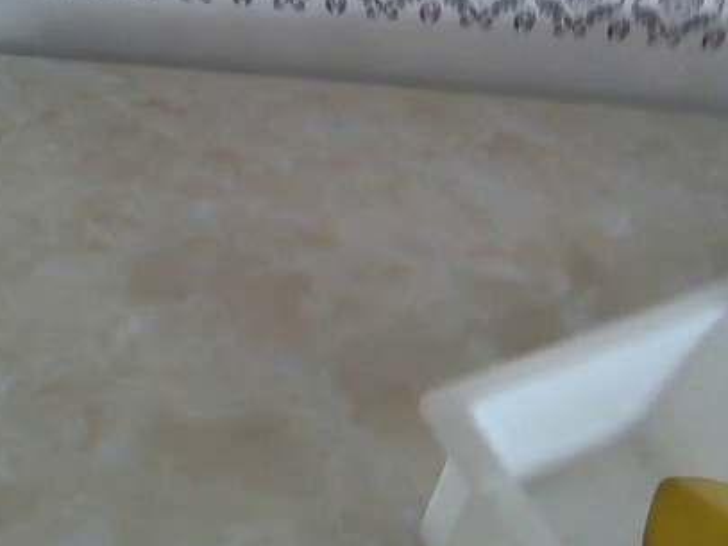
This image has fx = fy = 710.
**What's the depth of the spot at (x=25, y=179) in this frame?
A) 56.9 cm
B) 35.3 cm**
B)

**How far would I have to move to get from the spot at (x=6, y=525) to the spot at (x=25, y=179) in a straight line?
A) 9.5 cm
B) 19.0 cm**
B)

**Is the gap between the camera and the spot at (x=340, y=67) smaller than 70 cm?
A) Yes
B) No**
A)

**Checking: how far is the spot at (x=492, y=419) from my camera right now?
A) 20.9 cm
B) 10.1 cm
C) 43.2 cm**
A)

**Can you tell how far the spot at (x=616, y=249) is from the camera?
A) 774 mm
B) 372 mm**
B)

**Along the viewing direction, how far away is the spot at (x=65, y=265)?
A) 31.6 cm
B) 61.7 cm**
A)

